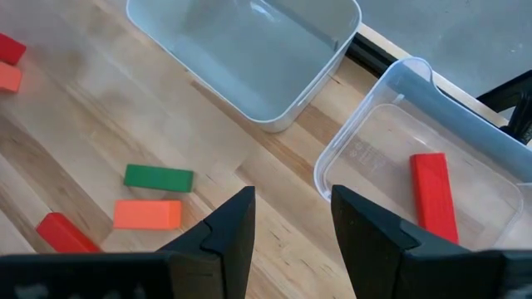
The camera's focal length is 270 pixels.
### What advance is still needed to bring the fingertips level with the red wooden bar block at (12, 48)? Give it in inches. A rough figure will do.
11 in

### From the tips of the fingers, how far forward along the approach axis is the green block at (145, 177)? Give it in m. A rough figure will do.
0.17 m

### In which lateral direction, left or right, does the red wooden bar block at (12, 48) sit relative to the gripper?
left

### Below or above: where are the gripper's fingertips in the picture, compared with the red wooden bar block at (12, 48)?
below

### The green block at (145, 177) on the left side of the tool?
yes

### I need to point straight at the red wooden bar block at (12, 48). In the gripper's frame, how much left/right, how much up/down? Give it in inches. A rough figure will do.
left 14 in and up 2 in

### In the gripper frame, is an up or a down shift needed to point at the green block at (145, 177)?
down

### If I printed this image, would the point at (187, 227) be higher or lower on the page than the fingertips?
lower

